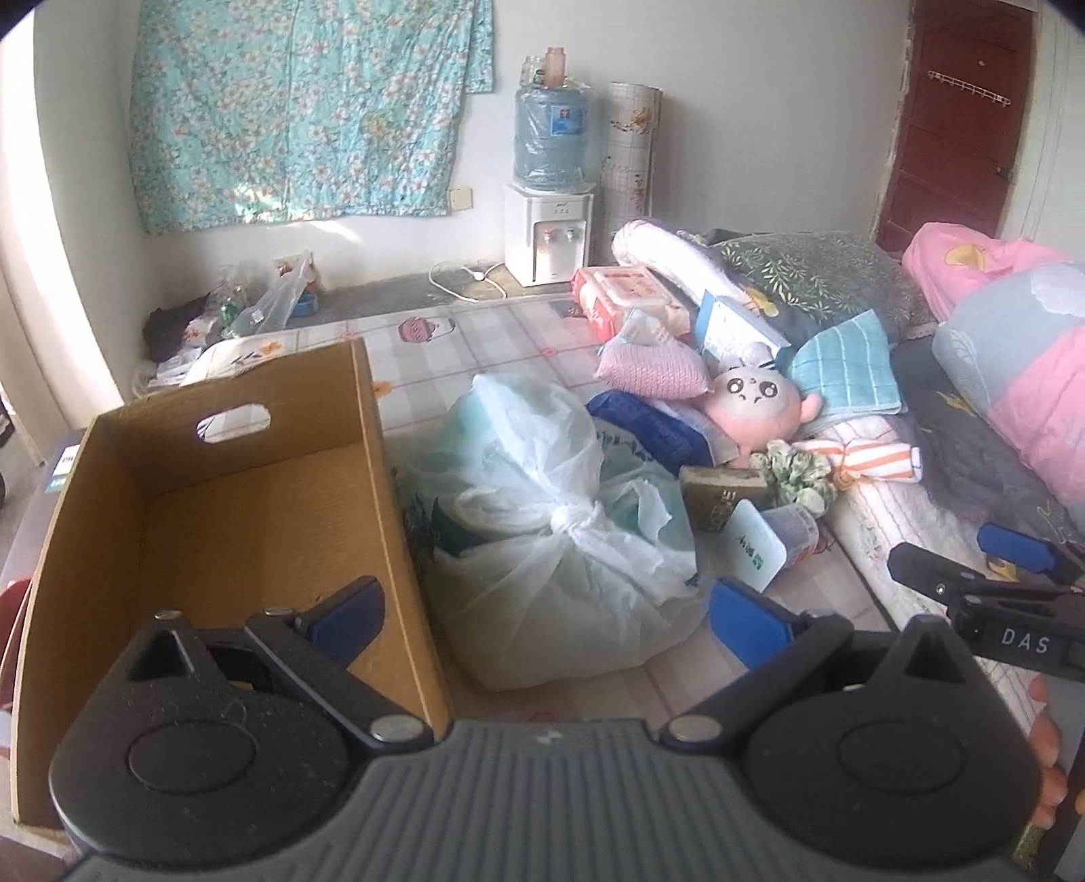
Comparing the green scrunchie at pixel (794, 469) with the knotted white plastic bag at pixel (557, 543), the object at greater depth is the green scrunchie.
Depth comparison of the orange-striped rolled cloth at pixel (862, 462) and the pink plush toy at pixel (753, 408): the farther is the pink plush toy.
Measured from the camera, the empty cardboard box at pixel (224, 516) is 0.408 meters away.
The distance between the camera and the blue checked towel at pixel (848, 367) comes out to 0.452 meters.
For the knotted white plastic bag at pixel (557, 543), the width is 0.181 meters.
